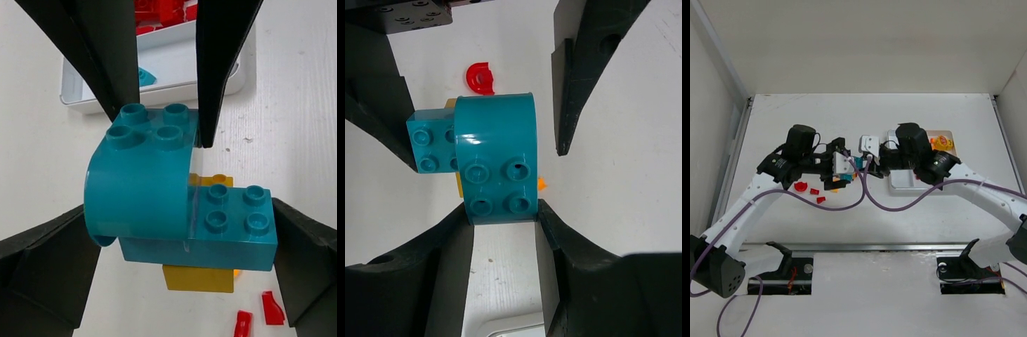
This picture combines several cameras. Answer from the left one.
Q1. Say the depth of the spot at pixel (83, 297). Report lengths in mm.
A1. 124 mm

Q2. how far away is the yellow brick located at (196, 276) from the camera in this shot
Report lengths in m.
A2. 0.120 m

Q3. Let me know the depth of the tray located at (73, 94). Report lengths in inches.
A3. 18.2 in

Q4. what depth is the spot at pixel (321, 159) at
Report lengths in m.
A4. 0.309 m

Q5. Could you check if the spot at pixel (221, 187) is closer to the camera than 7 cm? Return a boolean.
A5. false

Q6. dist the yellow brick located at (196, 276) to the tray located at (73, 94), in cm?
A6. 40.9 cm

